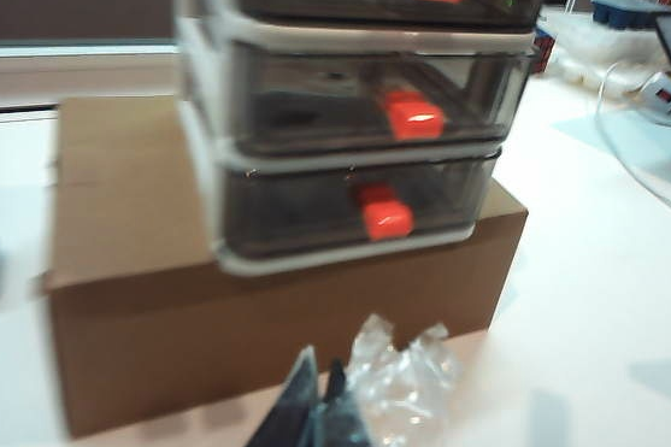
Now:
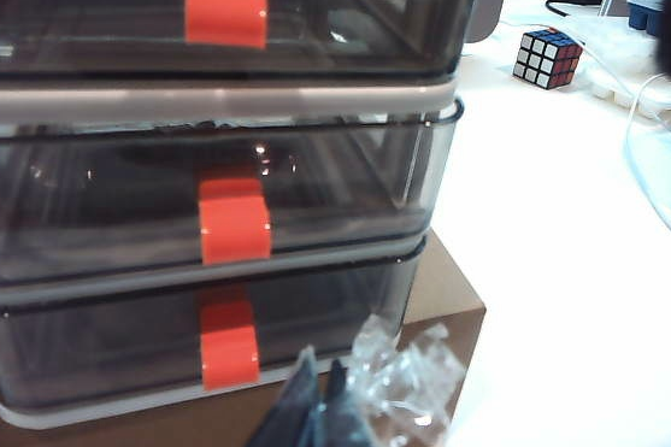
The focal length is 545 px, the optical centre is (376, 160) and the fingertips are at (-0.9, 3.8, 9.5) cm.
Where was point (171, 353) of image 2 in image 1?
[341, 223]
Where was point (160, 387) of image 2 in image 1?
[337, 246]
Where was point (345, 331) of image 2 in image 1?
[440, 218]
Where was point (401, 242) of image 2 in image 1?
[492, 144]
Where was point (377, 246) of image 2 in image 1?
[478, 146]
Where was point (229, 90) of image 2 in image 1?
[415, 32]
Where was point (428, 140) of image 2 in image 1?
[508, 75]
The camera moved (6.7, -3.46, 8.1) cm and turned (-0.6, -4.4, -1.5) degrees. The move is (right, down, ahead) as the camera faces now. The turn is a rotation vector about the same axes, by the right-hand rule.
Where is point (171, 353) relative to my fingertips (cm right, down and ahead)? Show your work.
In image 1: (341, 223)
Lens distortion: small
With the camera's turn undone = (341, 223) rotated by (0.6, 4.4, 1.5) degrees = (381, 217)
Parallax in x = 381 - 171 = 210 px
Pixels from centre = 381 - 376 = 5 px
Depth = (focal length * move right - pixels from centre * move ahead) / parallax = (545 * 6.7 - 5 * 8.1) / 210 = (3651.5 - 40.5) / 210 = 3611 / 210 = 17.2 cm
Right of the camera = (x - centre x) * depth / focal length = (171 - 376) * 17.2 / 545 = -6.5 cm
Down from the camera = (y - centre y) * depth / focal length = (353 - 160) * 17.2 / 545 = 6.1 cm
From the fingertips = (right, down, depth) - fingertips = (-6.5, 6.1, 17.2) - (-0.9, 3.8, 9.5) = (-5.6, 2.3, 7.7) cm
Between the fingers? no
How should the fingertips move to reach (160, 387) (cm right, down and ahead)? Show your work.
In image 1: (337, 246)
Lens distortion: small
With the camera's turn undone = (337, 246) rotated by (0.6, 4.4, 1.5) degrees = (377, 239)
Parallax in x = 377 - 160 = 217 px
Pixels from centre = 377 - 376 = 1 px
Depth = (focal length * move right - pixels from centre * move ahead) / parallax = (545 * 6.7 - 1 * 8.1) / 217 = (3651.5 - 8.1) / 217 = 3643.4 / 217 = 16.8 cm
Right of the camera = (x - centre x) * depth / focal length = (160 - 376) * 16.8 / 545 = -6.7 cm
Down from the camera = (y - centre y) * depth / focal length = (387 - 160) * 16.8 / 545 = 7.0 cm
From the fingertips = (right, down, depth) - fingertips = (-6.7, 7.0, 16.8) - (-0.9, 3.8, 9.5) = (-5.8, 3.2, 7.3) cm
Between the fingers? no
